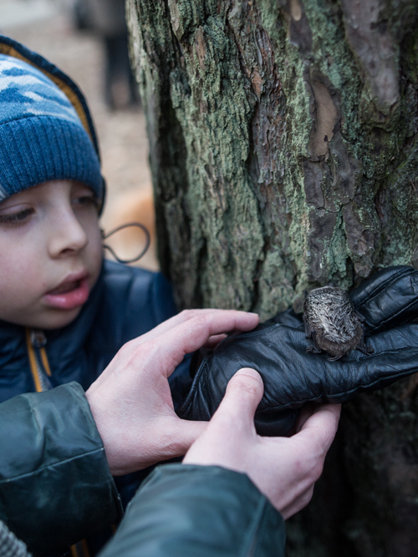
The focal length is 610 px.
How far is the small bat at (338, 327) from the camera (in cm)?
48.0
